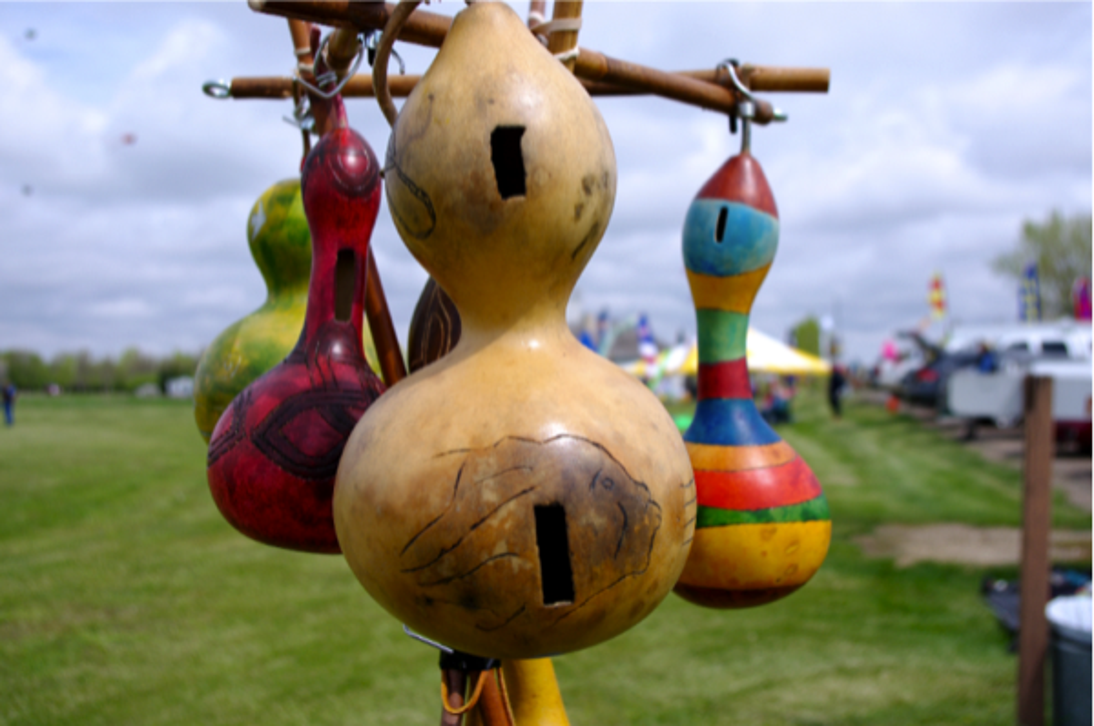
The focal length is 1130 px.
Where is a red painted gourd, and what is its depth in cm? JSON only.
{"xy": [314, 376], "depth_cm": 62.6}
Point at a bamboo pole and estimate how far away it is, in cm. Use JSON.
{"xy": [595, 88], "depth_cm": 81.4}
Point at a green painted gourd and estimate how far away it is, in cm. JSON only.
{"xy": [274, 314], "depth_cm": 76.9}
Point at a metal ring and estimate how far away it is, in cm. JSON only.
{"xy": [345, 77], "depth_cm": 67.5}
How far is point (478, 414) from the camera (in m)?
0.538
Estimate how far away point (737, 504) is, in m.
0.698
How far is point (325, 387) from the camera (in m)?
0.622
